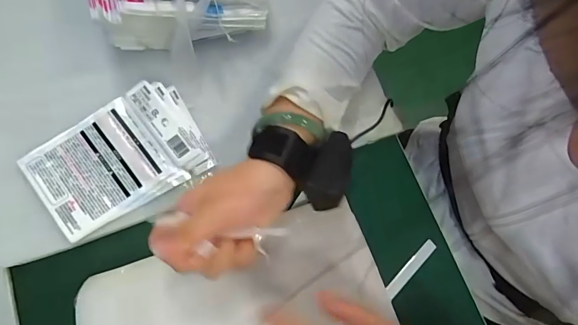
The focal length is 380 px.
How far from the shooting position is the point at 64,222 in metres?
0.34

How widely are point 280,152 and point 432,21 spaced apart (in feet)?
0.63

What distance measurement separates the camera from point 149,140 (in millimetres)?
376

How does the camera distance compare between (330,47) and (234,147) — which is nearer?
(330,47)

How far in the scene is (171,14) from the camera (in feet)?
1.17

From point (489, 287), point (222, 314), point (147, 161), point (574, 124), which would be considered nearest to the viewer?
point (574, 124)

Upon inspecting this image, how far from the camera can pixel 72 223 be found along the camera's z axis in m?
0.34

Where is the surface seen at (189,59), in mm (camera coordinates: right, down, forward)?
(-104, -109, 398)

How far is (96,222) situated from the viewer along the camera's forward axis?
350 mm

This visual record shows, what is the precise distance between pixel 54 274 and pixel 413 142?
0.43 meters

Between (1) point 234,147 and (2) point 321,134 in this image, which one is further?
(1) point 234,147

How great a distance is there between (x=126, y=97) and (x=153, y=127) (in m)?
0.04

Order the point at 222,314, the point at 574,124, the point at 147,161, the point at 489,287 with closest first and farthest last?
the point at 574,124
the point at 222,314
the point at 147,161
the point at 489,287

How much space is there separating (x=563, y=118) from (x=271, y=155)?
214mm

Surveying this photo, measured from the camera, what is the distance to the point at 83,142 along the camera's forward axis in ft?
1.22

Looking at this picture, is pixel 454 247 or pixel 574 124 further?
pixel 454 247

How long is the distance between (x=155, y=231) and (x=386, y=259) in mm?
222

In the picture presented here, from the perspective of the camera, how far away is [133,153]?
14.62 inches

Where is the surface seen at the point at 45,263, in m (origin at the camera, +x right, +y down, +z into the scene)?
(-0.220, 0.091, 0.341)

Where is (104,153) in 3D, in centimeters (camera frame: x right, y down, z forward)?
(-18.1, -0.9, 37.0)

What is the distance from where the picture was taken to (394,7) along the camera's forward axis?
0.35 m

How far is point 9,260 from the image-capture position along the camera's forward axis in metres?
0.33

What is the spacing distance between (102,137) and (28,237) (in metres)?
0.11
